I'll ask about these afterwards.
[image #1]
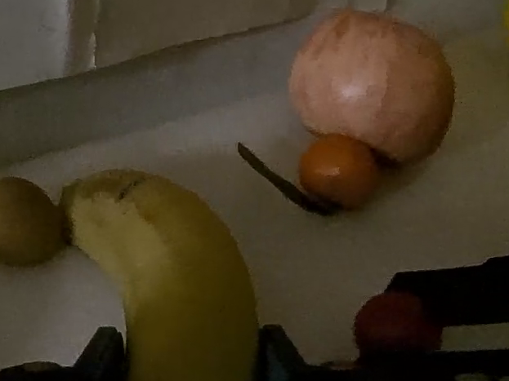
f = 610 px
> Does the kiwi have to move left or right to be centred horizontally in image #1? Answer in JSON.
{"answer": "right"}
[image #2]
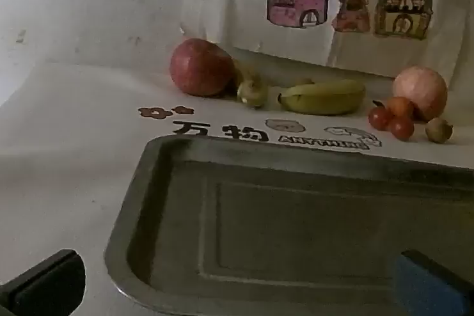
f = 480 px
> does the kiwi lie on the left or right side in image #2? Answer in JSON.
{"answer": "right"}
